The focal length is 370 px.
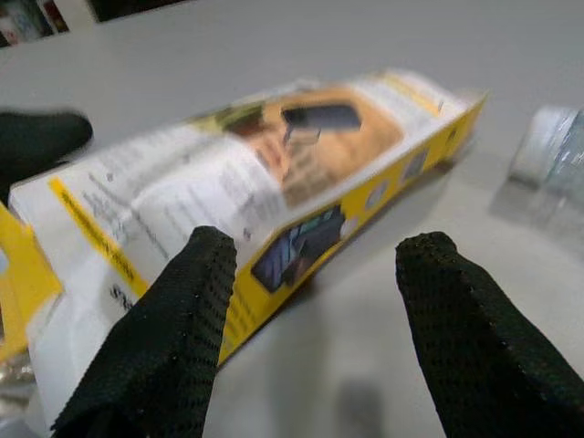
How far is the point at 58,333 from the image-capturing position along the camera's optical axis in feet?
0.327

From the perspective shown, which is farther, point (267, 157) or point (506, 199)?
point (506, 199)

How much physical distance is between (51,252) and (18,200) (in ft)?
0.107

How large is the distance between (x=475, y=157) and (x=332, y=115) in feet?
0.292

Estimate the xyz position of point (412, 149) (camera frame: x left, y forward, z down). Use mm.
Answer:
(-48, 145, -26)

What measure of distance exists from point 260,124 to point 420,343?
0.095 meters

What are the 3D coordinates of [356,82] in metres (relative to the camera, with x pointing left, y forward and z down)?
(-0.029, 0.167, -0.060)

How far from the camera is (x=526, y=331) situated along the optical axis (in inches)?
2.45

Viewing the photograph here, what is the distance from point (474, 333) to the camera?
0.067 metres

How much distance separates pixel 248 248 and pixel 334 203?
3.4cm

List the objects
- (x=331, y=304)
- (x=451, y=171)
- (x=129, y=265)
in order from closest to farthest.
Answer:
(x=129, y=265), (x=331, y=304), (x=451, y=171)

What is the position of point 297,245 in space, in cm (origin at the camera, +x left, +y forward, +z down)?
(-0.2, 13.1, 1.1)

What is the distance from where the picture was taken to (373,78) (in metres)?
0.170

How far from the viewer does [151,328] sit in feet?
0.205

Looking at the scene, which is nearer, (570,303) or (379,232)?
(570,303)

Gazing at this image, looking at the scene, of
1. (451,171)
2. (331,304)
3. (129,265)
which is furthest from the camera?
(451,171)

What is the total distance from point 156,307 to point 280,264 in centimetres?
6.6

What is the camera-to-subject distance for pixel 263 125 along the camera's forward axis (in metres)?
0.142

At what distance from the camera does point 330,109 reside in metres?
0.150

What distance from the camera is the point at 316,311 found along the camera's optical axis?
0.143 meters

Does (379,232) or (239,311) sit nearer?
(239,311)

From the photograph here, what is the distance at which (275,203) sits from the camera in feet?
0.410

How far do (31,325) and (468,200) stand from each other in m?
0.172
